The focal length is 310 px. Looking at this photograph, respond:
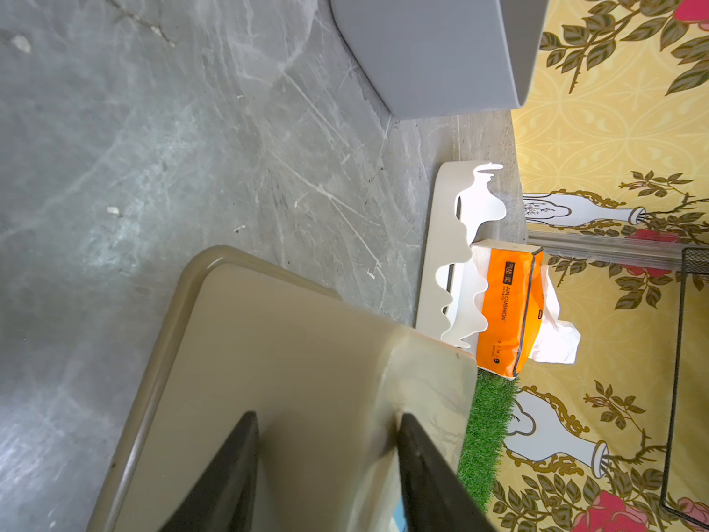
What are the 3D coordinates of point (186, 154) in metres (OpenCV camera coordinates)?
(-0.071, -0.044, 0.124)

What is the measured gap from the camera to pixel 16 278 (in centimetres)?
8.7

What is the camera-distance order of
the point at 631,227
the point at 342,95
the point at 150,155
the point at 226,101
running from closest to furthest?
the point at 150,155
the point at 226,101
the point at 342,95
the point at 631,227

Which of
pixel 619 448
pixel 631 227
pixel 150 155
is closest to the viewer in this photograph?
pixel 150 155

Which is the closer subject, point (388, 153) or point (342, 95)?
point (342, 95)

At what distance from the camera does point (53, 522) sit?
4.16 inches

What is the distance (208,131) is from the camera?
130mm

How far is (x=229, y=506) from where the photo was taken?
68mm

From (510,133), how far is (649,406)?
22.82 inches

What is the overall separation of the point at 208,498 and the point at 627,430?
0.878 meters

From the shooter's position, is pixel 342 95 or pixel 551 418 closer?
pixel 342 95

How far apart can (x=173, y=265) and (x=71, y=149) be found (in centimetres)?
5.1

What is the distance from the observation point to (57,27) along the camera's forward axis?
0.086m

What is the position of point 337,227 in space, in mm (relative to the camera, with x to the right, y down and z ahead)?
(-13, -25, 214)

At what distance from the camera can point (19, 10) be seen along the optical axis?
79mm

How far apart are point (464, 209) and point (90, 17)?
0.368 m

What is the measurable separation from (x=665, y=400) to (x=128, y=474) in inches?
35.52

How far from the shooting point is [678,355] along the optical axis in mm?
690

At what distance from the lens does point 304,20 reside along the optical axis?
0.537 feet

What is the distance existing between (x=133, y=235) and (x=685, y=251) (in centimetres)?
91.6

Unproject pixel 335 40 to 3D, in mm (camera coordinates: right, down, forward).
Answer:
(-12, -128, 185)

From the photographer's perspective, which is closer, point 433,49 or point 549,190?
point 433,49

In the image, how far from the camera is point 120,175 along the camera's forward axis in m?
0.106
